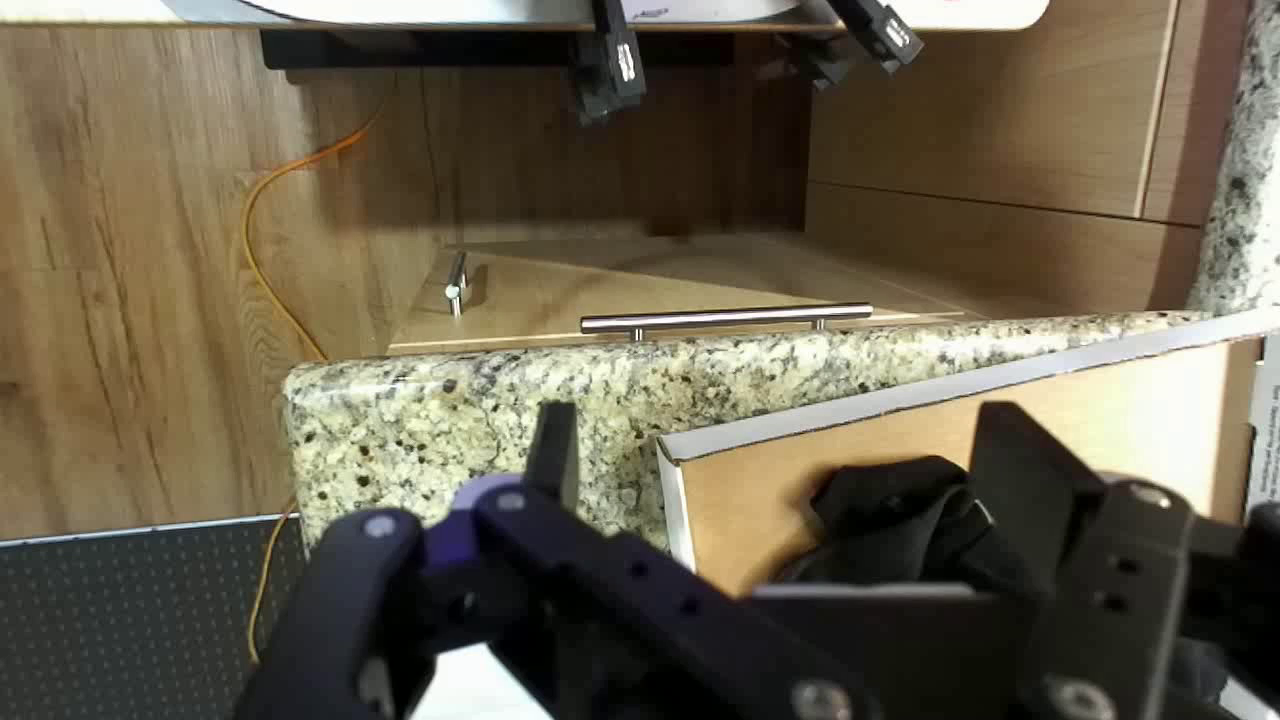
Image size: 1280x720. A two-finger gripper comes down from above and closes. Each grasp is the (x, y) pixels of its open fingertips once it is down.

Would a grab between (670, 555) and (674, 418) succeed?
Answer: Yes

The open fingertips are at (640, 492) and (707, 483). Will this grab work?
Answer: Yes

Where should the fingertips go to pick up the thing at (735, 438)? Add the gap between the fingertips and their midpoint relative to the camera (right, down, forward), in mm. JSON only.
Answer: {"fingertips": [[625, 484], [723, 474]], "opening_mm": 56, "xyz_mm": [17, 66, 408]}

